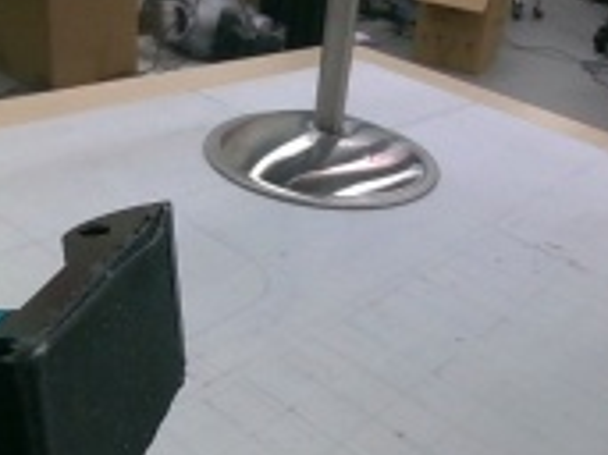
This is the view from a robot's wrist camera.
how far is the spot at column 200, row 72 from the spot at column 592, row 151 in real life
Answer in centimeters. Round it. 31
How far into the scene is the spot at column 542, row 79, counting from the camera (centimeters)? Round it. 314
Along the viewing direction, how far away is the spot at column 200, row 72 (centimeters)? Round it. 62
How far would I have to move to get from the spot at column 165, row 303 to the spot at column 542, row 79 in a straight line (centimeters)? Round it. 327
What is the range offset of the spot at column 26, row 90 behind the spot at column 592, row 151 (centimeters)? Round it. 180
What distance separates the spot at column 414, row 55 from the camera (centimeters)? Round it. 323
